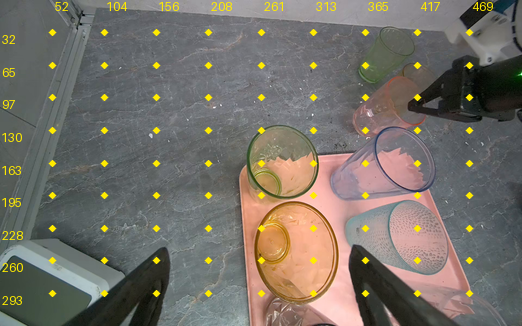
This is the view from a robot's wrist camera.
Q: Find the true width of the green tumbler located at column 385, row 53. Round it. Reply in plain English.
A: Roughly 0.07 metres.
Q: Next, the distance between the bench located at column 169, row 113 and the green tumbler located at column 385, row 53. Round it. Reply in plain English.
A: About 0.47 metres, straight-line.
